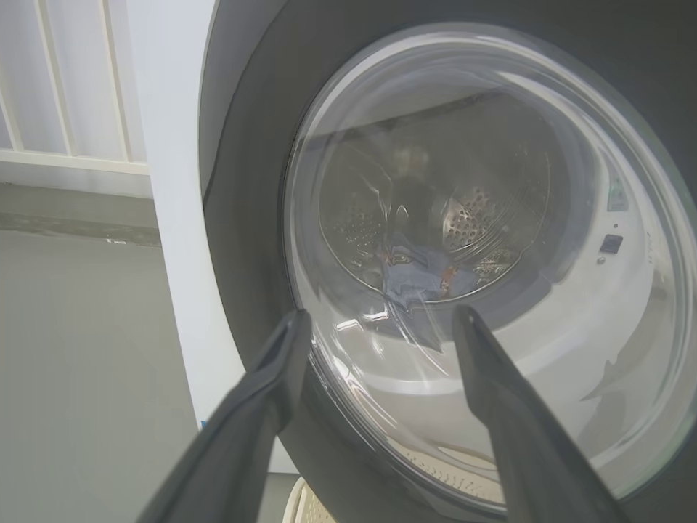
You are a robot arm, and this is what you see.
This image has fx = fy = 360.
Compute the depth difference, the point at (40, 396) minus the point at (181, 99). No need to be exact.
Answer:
35 centimetres
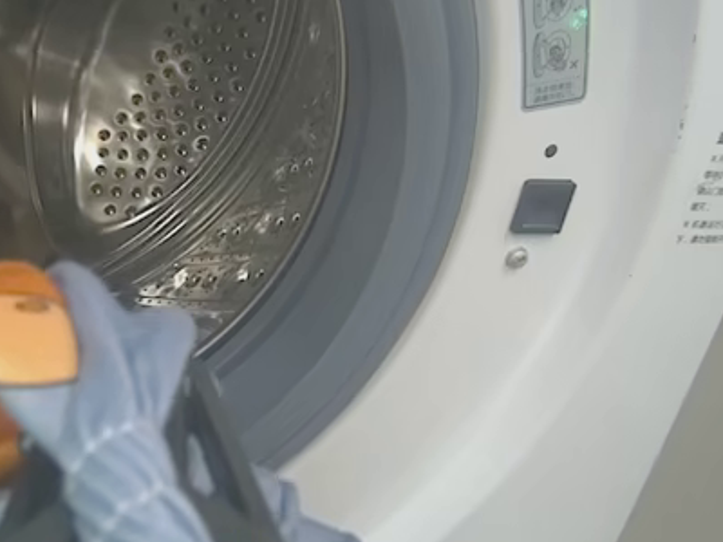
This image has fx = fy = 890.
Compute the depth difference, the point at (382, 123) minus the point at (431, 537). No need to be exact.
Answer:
-8 centimetres
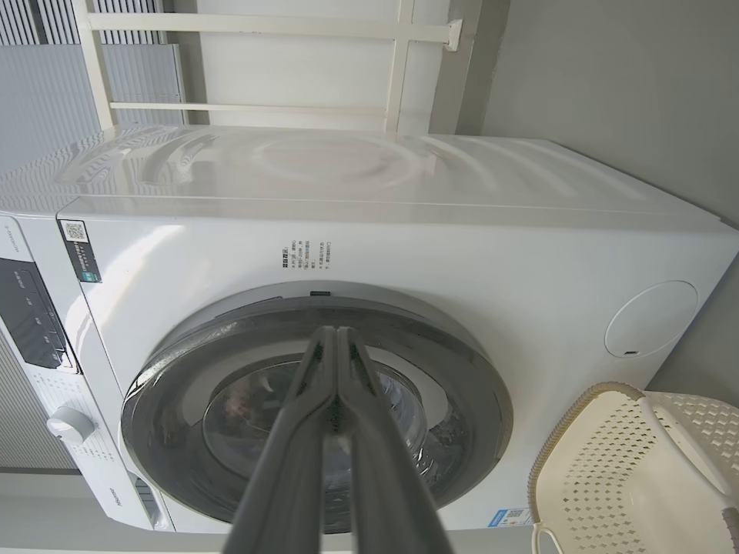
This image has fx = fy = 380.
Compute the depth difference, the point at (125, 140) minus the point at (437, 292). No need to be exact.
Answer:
13 centimetres
